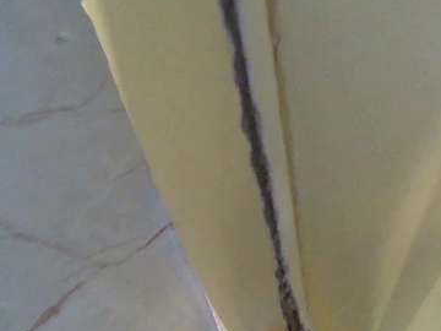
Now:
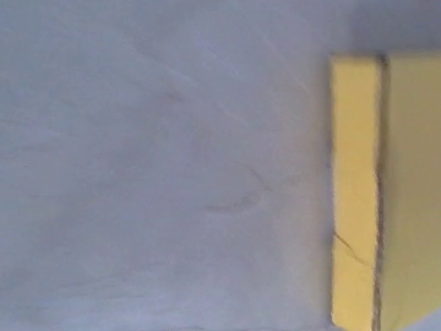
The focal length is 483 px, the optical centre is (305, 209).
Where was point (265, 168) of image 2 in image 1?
[83, 223]
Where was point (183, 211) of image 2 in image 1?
out of view
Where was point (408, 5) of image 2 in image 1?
out of view
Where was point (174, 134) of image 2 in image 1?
out of view
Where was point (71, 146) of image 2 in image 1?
out of view
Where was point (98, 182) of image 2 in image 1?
out of view
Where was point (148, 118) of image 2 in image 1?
out of view
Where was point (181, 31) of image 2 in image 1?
out of view
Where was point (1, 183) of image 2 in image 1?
out of view
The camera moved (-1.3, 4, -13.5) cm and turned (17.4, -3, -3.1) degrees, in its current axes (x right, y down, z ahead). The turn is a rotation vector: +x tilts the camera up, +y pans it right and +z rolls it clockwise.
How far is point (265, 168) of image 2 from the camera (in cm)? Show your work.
Same point in image 1: (83, 223)
Lens distortion: small
Corrected for the turn = (83, 223) rotated by (-17.4, 3, 3.1) degrees = (98, 362)
Parallax in y = 362 - 168 = 194 px
Pixels from centre = 362 - 209 = 153 px
Depth = (focal length * move down - pixels from centre * move ahead) / parallax = (483 * 4 - 153 * (-13.5)) / 194 = (1932 - (-2065.5)) / 194 = 3997.5 / 194 = 20.6 cm
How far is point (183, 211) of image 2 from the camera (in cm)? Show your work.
Same point in image 1: out of view, so can't triangulate
Depth ~ 18.4 cm
